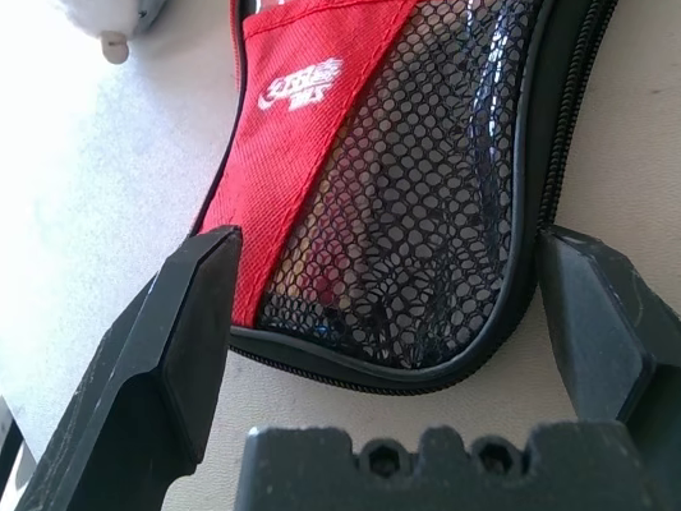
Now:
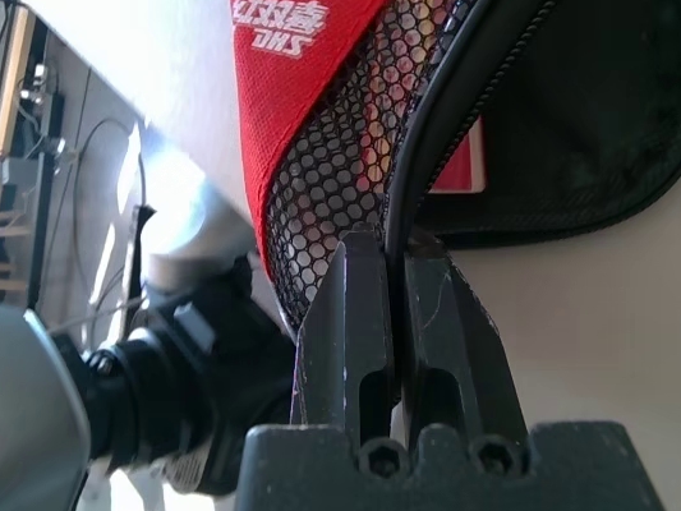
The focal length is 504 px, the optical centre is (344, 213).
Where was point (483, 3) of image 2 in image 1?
moved
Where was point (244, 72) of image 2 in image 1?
moved
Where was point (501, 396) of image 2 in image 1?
on the gripper
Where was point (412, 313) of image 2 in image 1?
on the gripper
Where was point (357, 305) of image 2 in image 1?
on the gripper
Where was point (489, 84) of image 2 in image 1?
on the gripper
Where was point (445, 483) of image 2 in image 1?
on the gripper
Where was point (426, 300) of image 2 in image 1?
on the gripper
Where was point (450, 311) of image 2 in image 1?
on the gripper
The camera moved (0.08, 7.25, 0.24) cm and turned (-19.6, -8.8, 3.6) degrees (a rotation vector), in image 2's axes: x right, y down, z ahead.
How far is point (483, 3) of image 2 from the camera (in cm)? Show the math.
In image 1: it moved, so can't triangulate
Depth: about 10.2 cm
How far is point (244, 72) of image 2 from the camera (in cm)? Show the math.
In image 1: it moved, so can't triangulate
Depth: about 14.1 cm
